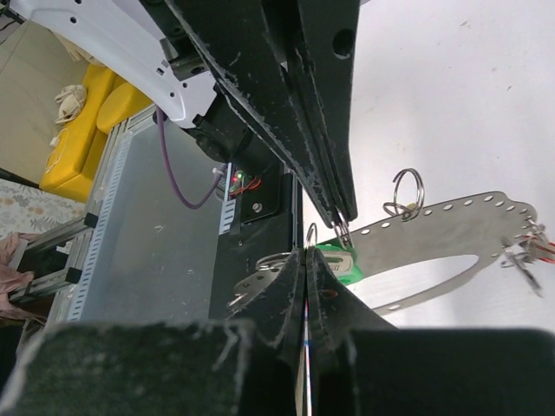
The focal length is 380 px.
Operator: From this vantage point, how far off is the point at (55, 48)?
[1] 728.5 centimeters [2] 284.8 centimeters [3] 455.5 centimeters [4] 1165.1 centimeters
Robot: 2
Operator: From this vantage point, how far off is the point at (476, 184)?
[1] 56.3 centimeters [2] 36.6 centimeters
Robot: 2
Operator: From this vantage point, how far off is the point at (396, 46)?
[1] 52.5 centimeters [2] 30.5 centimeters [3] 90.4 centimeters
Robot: 1
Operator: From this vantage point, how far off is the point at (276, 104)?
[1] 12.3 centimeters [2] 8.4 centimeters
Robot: 1
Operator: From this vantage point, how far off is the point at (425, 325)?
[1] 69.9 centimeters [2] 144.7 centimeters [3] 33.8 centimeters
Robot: 3
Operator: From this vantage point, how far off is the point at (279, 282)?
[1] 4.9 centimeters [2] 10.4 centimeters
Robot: 2
